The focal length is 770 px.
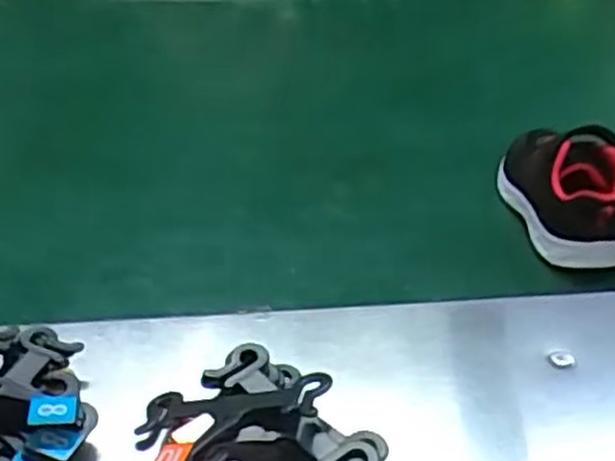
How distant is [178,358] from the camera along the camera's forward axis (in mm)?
448

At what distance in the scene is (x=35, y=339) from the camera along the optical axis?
0.423 metres

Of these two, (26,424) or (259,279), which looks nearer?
(26,424)

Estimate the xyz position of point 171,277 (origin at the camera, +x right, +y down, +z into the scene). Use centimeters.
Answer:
(-12.8, 4.4, 71.2)

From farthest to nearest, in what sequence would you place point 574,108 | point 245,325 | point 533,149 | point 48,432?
point 574,108 > point 533,149 > point 245,325 > point 48,432

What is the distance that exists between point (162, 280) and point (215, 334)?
270 mm

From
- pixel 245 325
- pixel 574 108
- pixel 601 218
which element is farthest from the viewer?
pixel 574 108

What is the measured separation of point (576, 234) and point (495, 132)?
1.024 feet

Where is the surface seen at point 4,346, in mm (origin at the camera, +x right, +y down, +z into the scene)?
(-169, 65, 415)

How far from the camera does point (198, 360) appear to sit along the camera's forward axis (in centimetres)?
44.7

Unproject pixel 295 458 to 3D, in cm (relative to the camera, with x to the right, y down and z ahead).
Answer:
(-0.6, 11.2, 37.5)

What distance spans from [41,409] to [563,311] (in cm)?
32.8

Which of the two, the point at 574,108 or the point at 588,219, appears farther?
the point at 574,108

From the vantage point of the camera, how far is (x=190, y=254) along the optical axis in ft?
2.273

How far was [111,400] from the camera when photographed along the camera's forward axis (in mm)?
439

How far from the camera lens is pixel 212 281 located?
0.691 meters

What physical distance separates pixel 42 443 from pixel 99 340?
0.324 feet

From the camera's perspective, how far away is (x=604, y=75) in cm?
96.3

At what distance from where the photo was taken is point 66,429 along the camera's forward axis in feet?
1.208

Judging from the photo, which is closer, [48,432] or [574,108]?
[48,432]

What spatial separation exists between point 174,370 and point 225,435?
8.1 centimetres

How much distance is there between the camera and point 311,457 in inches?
14.49

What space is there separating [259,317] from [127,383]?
9.3 cm
